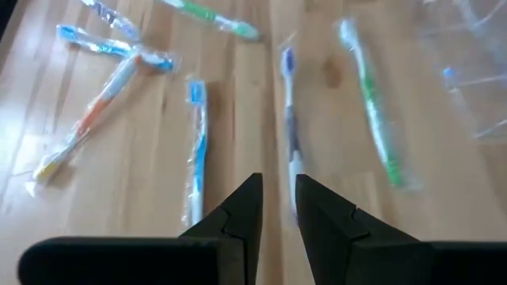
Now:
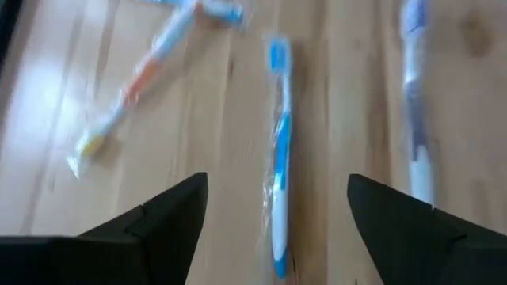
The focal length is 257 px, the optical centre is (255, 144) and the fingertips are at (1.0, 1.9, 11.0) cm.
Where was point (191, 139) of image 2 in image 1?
[132, 160]
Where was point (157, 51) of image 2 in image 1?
[106, 92]
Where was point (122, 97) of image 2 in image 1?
[76, 131]
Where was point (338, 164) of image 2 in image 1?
[241, 165]
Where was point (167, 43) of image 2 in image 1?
[114, 87]
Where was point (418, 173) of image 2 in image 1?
[294, 170]
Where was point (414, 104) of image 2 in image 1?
[291, 121]
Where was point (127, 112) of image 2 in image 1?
[79, 142]
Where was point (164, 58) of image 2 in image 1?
[111, 98]
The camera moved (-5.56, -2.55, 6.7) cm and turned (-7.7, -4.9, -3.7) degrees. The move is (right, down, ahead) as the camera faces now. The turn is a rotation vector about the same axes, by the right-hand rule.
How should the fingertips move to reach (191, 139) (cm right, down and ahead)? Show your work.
Match in image 1: (132, 160)
Lens distortion: small
Without the rotation = (132, 160) rotated by (7.7, 4.9, 3.7) degrees = (158, 118)
Shift in x = 158 - 191 = -33 px
Pixels from centre = 158 - 255 = -97 px
Depth = (focal length * move right - pixels from centre * move ahead) / shift = (257 * (-5.56) - (-97) * 6.7) / (-33) = (-1428.92 - (-649.9)) / (-33) = -779.02 / (-33) = 23.6 cm
Right of the camera = (x - centre x) * depth / focal length = (191 - 255) * 23.6 / 257 = -5.9 cm
Down from the camera = (y - centre y) * depth / focal length = (139 - 144) * 23.6 / 257 = -0.5 cm
Offset = (right, down, depth) - fingertips = (-5.9, -0.5, 23.6) - (1.0, 1.9, 11.0) = (-6.9, -2.4, 12.6) cm
Would closing now pinch that exact spot? no
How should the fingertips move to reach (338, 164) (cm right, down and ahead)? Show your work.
Match in image 1: (241, 165)
Lens distortion: small
Without the rotation = (241, 165) rotated by (7.7, 4.9, 3.7) degrees = (263, 130)
Shift in x = 263 - 338 = -75 px
Pixels from centre = 263 - 255 = 8 px
Depth = (focal length * move right - pixels from centre * move ahead) / shift = (257 * (-5.56) - 8 * 6.7) / (-75) = (-1428.92 - 53.6) / (-75) = -1482.52 / (-75) = 19.8 cm
Right of the camera = (x - centre x) * depth / focal length = (338 - 255) * 19.8 / 257 = 6.4 cm
Down from the camera = (y - centre y) * depth / focal length = (164 - 144) * 19.8 / 257 = 1.5 cm
Offset = (right, down, depth) - fingertips = (6.4, 1.5, 19.8) - (1.0, 1.9, 11.0) = (5.4, -0.4, 8.8) cm
Would closing now pinch that exact spot? no
